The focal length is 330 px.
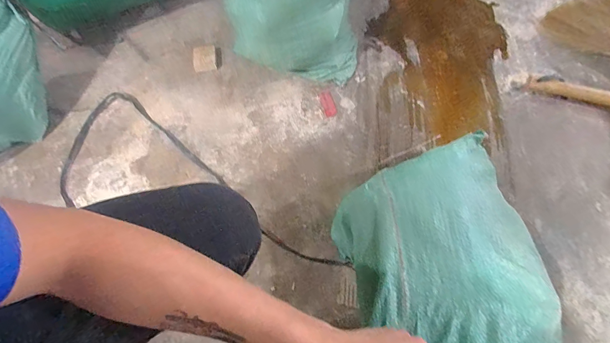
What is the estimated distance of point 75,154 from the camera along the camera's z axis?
802mm

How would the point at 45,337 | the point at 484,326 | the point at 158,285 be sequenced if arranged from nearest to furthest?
the point at 158,285, the point at 45,337, the point at 484,326

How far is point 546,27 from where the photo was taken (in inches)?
35.69

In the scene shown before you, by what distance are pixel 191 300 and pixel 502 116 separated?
79.4cm

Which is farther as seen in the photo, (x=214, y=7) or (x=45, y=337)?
(x=214, y=7)

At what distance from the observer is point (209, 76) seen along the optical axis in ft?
2.937

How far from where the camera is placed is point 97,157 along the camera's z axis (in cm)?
79.8

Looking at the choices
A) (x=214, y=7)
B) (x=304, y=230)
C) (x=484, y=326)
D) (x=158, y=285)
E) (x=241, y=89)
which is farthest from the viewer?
(x=214, y=7)

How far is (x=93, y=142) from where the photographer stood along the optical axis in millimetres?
822

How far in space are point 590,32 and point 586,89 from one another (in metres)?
0.229

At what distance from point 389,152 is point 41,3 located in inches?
35.21

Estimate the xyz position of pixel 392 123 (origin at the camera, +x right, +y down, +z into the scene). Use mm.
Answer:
(209, -114, 794)

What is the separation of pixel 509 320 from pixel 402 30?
29.64 inches

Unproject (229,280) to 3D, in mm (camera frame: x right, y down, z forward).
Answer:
(-69, 99, 306)

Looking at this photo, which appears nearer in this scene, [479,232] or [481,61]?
[479,232]

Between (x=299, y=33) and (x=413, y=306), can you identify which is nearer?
(x=413, y=306)

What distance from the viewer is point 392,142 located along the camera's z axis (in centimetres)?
77.4

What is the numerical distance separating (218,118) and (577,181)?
32.23 inches

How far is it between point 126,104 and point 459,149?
801 millimetres

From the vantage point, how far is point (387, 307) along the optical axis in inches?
19.55

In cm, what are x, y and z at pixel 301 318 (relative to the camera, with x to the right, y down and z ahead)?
(-0.3, 13.6, 30.9)

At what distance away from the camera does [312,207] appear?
0.718 meters

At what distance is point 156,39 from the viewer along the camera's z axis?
97.9 centimetres
